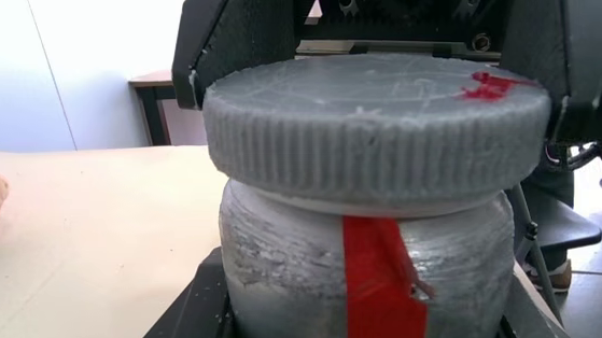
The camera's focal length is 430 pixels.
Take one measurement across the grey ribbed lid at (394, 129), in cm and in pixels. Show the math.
Physical size ≈ 4.6 cm
Edges: (207, 129), (544, 129)
Apparent size = 544 - 207 = 337 px
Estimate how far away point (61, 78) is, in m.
0.963
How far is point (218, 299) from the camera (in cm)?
6.9
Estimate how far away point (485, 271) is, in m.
0.058
